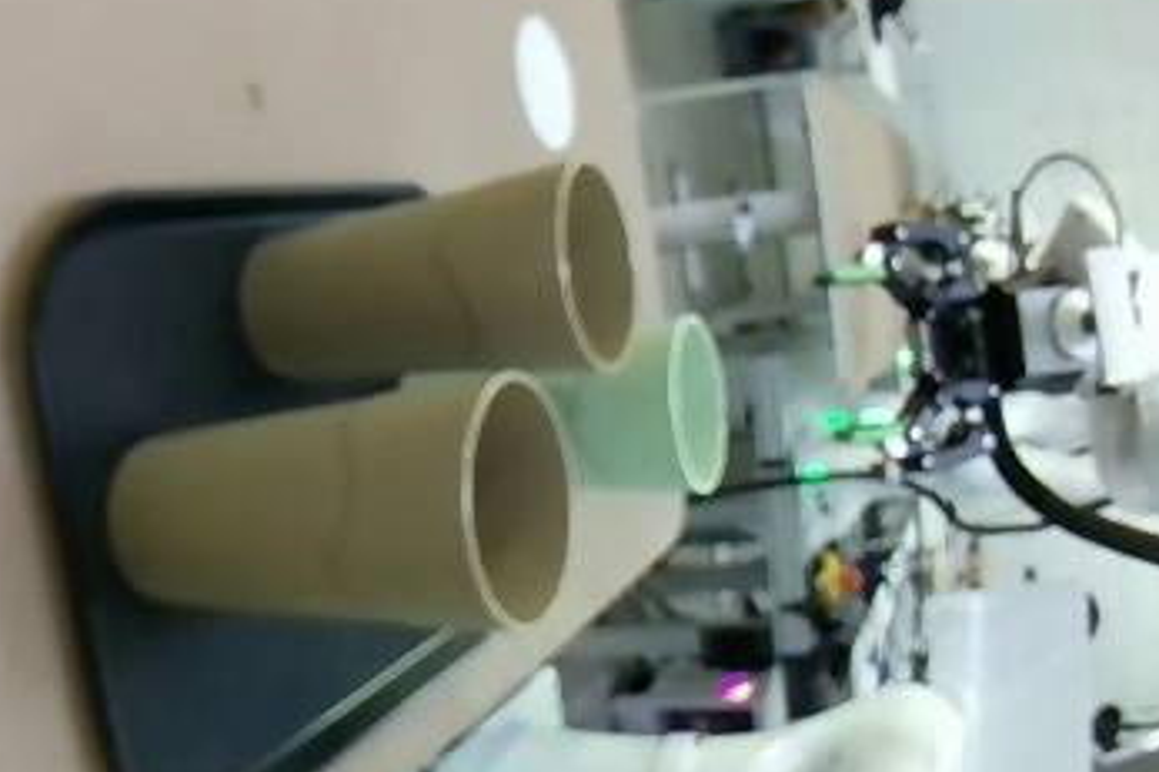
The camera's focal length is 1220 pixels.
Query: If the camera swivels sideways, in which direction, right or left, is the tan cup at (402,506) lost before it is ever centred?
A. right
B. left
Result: A.
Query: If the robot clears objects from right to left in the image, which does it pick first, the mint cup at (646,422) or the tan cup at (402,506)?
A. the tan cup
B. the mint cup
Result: B.
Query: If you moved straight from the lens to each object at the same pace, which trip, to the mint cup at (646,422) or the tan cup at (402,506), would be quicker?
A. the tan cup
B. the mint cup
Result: A.
